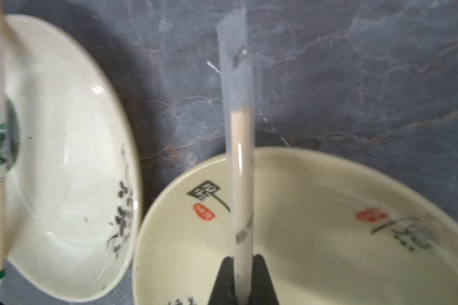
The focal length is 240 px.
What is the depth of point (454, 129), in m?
0.079
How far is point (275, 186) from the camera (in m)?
0.094
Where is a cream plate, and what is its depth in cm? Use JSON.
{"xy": [73, 178], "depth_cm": 14.5}
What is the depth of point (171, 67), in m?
0.113
